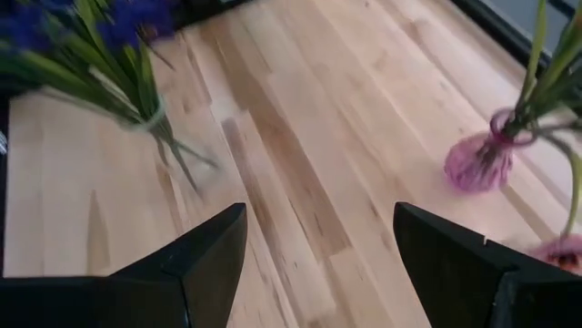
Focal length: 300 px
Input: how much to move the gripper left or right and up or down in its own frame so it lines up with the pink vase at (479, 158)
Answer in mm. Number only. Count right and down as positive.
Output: (165, 38)
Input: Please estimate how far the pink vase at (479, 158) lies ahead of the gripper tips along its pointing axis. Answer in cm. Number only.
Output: 17.0
